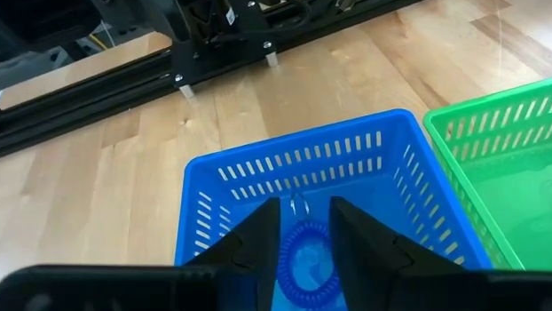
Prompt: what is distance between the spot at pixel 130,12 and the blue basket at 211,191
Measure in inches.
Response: 4.7in.

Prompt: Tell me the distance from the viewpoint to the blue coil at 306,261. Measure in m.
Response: 0.194m.

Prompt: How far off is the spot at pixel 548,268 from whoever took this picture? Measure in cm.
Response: 15.8cm.

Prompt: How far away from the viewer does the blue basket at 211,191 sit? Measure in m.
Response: 0.209m.

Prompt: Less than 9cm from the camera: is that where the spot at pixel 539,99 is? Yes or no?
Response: No.

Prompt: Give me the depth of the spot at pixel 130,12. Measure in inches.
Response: 5.8in.

